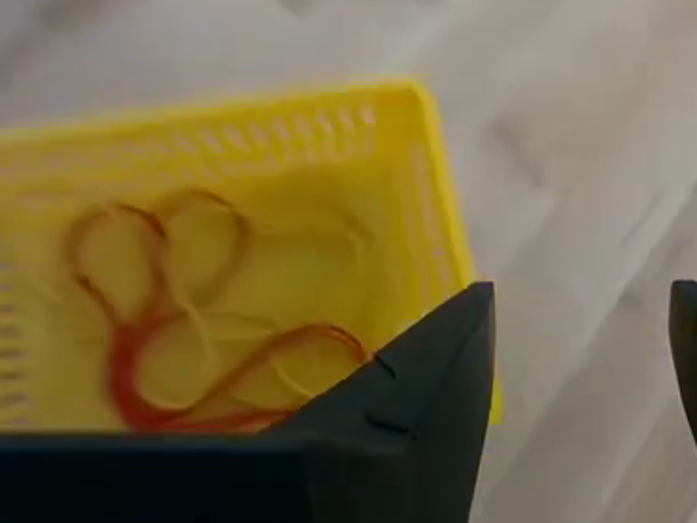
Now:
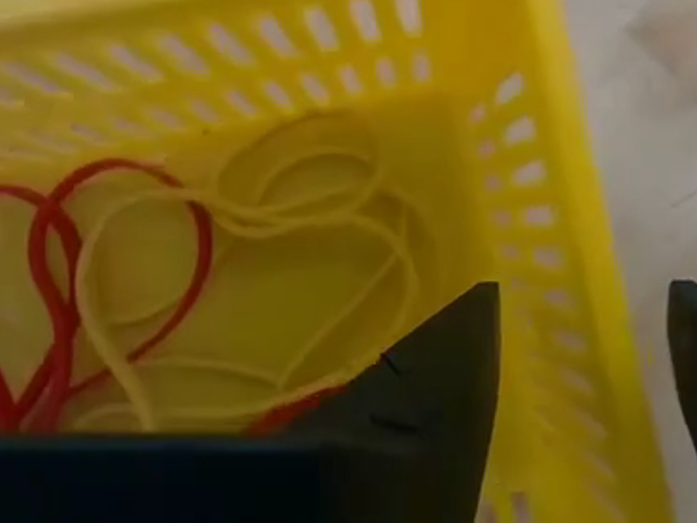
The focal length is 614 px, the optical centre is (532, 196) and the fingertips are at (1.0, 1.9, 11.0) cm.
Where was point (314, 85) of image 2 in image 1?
[310, 154]
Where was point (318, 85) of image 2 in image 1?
[312, 154]
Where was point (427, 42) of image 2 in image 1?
[376, 132]
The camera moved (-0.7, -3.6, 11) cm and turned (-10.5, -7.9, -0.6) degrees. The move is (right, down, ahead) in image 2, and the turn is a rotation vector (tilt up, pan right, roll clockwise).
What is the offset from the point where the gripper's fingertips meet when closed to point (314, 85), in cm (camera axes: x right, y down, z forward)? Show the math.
Same point in image 1: (310, 154)
Lens distortion: small
With the camera's turn undone = (310, 154) rotated by (10.5, 7.9, 0.6) degrees = (398, 40)
Disparity in x = 398 - 314 = 84 px
Pixels from centre = 398 - 532 = -134 px
Depth = (focal length * move right - pixels from centre * move ahead) / disparity = (614 * (-0.7) - (-134) * 11) / 84 = (-429.8 - (-1474)) / 84 = 1044.2 / 84 = 12.4 cm
Right of the camera = (x - centre x) * depth / focal length = (314 - 532) * 12.4 / 614 = -4.4 cm
Down from the camera = (y - centre y) * depth / focal length = (85 - 196) * 12.4 / 614 = -2.2 cm
From the fingertips = (right, down, depth) - fingertips = (-4.4, -2.2, 12.4) - (1.0, 1.9, 11.0) = (-5.4, -4.1, 1.4) cm
Is that point where the fingertips would close? no
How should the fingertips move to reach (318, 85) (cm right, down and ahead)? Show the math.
Same point in image 1: (312, 154)
Lens distortion: small
With the camera's turn undone = (312, 154) rotated by (10.5, 7.9, 0.6) degrees = (400, 40)
Disparity in x = 400 - 318 = 82 px
Pixels from centre = 400 - 532 = -132 px
Depth = (focal length * move right - pixels from centre * move ahead) / disparity = (614 * (-0.7) - (-132) * 11) / 82 = (-429.8 - (-1452)) / 82 = 1022.2 / 82 = 12.5 cm
Right of the camera = (x - centre x) * depth / focal length = (318 - 532) * 12.5 / 614 = -4.4 cm
Down from the camera = (y - centre y) * depth / focal length = (85 - 196) * 12.5 / 614 = -2.3 cm
From the fingertips = (right, down, depth) - fingertips = (-4.4, -2.3, 12.5) - (1.0, 1.9, 11.0) = (-5.4, -4.2, 1.5) cm
Is that point where the fingertips would close? no
